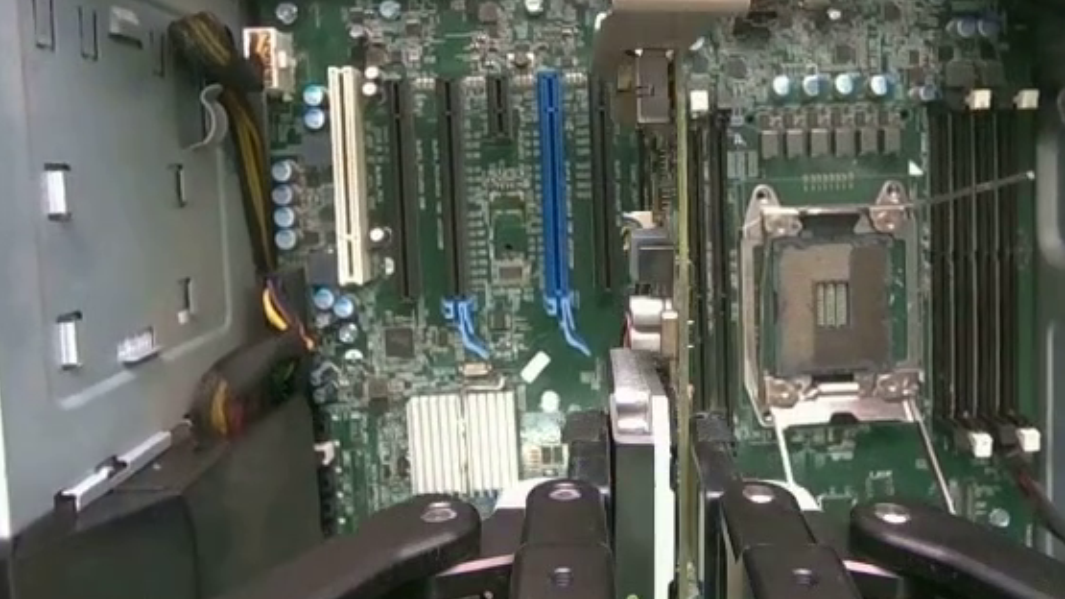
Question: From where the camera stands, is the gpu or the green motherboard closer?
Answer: the gpu

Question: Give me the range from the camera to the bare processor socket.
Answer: 32.0 centimetres

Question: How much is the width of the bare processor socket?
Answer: 7.7 centimetres

